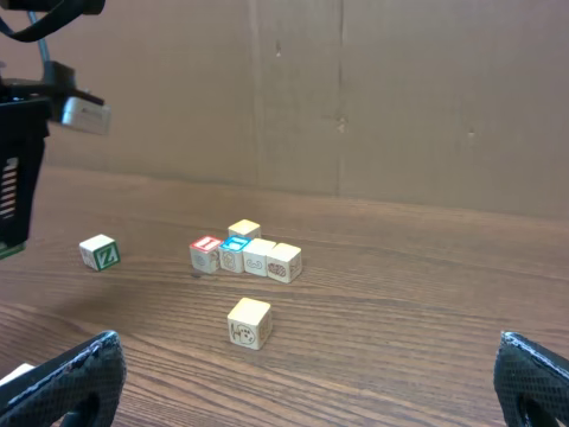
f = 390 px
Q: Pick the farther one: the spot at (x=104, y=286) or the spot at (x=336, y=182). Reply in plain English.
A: Ranking the spot at (x=104, y=286) and the spot at (x=336, y=182) by depth, the farther comes out as the spot at (x=336, y=182).
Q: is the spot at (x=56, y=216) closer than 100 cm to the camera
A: Yes
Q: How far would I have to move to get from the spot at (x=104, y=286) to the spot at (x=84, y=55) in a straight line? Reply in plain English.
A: The straight-line distance between the spot at (x=104, y=286) and the spot at (x=84, y=55) is 49.9 cm.
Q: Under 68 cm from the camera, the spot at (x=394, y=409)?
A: Yes
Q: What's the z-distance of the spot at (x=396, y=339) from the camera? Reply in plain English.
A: The z-distance from the camera to the spot at (x=396, y=339) is 34.5 cm.
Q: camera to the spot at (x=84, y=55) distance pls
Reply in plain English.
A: The estimated depth of the spot at (x=84, y=55) from the camera is 72.9 cm.
